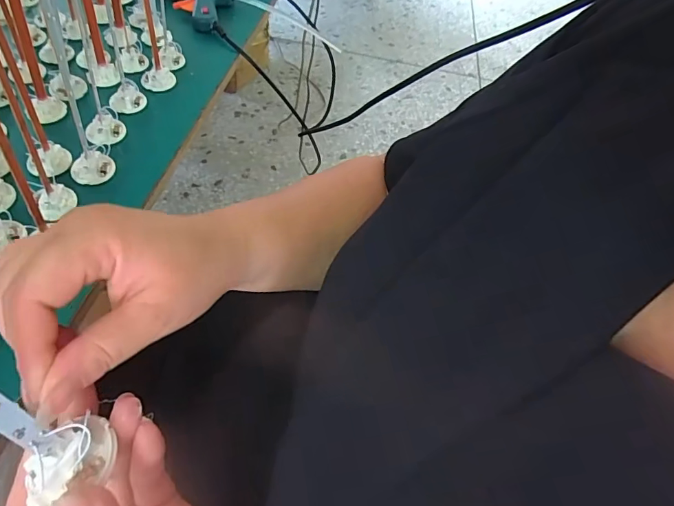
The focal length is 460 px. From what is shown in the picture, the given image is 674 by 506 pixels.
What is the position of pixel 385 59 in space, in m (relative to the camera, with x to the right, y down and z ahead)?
(0.203, -0.859, 1.975)

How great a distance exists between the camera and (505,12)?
2.402 m

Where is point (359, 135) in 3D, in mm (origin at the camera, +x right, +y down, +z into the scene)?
(70, -425, 1618)

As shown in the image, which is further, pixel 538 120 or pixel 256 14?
pixel 256 14

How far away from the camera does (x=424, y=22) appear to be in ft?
7.302

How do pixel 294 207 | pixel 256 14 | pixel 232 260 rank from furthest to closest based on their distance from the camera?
1. pixel 256 14
2. pixel 294 207
3. pixel 232 260

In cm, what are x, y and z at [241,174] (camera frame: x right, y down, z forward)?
(-30.8, -25.2, 140.1)

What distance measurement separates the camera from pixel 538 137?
209mm

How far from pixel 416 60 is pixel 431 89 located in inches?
10.21

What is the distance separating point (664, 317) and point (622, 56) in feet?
0.373

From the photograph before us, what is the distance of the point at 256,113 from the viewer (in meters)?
1.598

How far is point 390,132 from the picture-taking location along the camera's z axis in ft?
5.435

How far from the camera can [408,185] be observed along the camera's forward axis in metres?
0.241

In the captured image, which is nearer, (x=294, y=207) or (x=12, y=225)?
(x=294, y=207)

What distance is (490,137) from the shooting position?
22.0cm

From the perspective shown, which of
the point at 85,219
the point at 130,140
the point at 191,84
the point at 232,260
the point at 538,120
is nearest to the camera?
the point at 85,219

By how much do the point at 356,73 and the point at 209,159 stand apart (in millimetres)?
785

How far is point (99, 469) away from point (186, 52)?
1.589 feet

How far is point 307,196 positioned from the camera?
1.029 ft

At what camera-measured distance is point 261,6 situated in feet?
2.072

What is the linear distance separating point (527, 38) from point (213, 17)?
213.0cm

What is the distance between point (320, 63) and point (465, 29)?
0.906 metres
